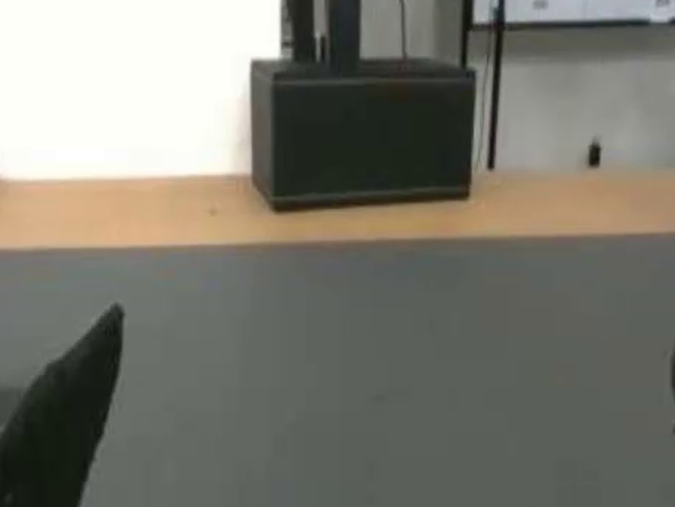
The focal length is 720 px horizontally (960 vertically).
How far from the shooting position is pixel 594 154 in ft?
10.635

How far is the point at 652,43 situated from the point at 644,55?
0.150 ft

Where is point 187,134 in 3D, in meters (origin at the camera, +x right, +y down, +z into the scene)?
(-0.167, -0.098, 0.807)

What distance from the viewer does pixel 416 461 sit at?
330mm

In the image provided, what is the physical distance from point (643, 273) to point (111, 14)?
1.829 ft

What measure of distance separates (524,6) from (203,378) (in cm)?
272.2

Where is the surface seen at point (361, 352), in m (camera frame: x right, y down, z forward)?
(0.014, 0.044, 0.427)

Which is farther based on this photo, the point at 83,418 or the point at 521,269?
the point at 521,269

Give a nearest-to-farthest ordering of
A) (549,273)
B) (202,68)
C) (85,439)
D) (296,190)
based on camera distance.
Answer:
1. (85,439)
2. (549,273)
3. (296,190)
4. (202,68)

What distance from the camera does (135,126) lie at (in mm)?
798

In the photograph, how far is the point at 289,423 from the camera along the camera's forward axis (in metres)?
0.356

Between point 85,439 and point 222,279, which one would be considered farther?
point 222,279

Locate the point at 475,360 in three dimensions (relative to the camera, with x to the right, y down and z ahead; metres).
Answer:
(0.080, 0.047, 0.418)

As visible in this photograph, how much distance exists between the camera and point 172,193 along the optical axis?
74.0 cm

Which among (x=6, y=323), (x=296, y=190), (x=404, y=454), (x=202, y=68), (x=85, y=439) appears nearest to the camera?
(x=85, y=439)

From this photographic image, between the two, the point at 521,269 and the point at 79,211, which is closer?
the point at 521,269

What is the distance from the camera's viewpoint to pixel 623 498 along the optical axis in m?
0.307

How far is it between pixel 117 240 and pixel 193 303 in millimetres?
146

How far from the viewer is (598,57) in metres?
3.155

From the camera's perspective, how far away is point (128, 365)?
0.406m

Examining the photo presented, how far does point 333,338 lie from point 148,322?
0.118 metres

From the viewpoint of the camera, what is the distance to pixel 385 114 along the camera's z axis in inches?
27.11

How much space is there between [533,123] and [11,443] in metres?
3.237
